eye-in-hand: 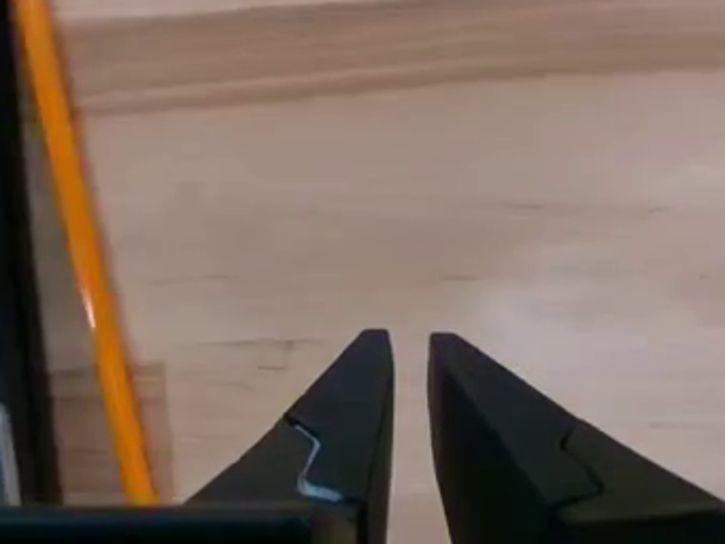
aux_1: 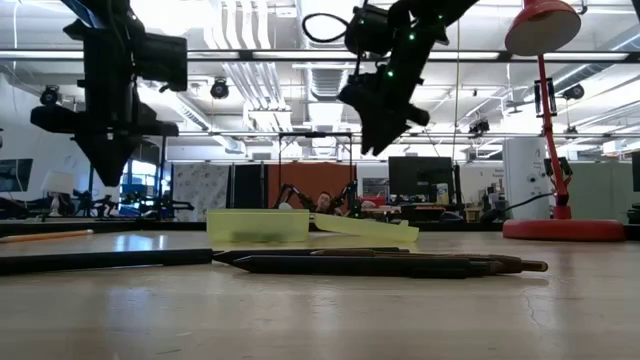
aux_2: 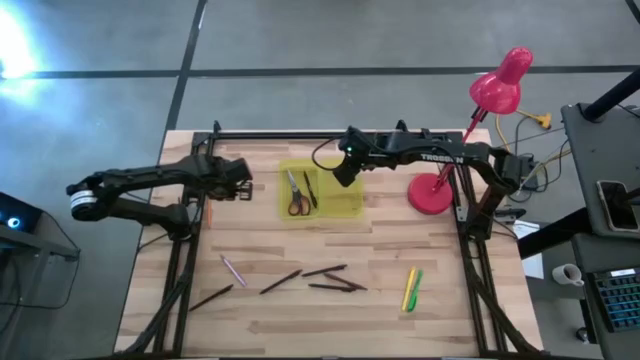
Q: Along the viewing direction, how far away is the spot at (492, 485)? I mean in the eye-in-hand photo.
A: About 2.9 in
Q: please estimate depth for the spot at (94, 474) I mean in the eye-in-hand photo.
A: About 7.9 in
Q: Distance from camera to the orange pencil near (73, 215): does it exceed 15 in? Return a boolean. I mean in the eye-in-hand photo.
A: False
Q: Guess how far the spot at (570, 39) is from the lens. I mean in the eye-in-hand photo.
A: About 6.7 in
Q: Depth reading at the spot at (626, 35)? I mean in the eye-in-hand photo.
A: About 6.7 in
